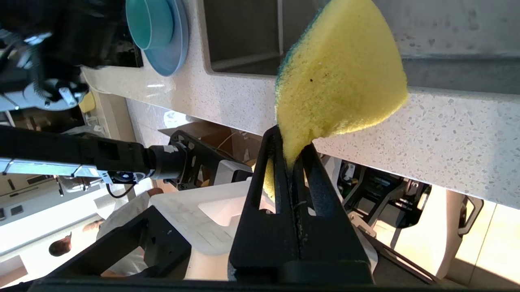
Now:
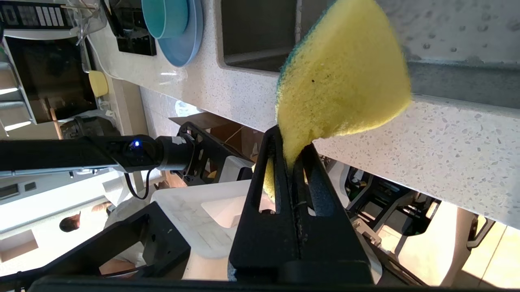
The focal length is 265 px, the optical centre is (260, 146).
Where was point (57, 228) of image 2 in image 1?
[47, 252]
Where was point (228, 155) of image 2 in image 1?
[221, 160]
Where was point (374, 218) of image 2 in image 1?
[368, 213]
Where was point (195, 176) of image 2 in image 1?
[189, 183]
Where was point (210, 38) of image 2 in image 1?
[196, 46]
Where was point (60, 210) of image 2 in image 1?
[50, 232]
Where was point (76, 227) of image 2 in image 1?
[68, 249]
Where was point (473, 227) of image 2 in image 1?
[462, 215]
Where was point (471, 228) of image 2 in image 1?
[460, 215]
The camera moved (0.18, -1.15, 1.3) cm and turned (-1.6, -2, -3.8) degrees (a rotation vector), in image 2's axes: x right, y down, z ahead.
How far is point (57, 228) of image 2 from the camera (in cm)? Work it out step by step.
In image 1: (47, 252)
Lens distortion: small
With the camera's turn undone = (47, 252) rotated by (1.6, 2, 3.8) degrees = (58, 227)
Shift in x = 58 − 57 = 1 px, too small to triangulate
Depth by eye ≈ 328.4 cm
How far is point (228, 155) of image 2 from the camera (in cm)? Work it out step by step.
In image 1: (221, 160)
Lens distortion: small
With the camera's turn undone = (221, 160) rotated by (1.6, 2, 3.8) degrees = (230, 150)
Shift in y = 150 − 155 = -5 px, too small to triangulate
Depth by eye ≈ 61.4 cm
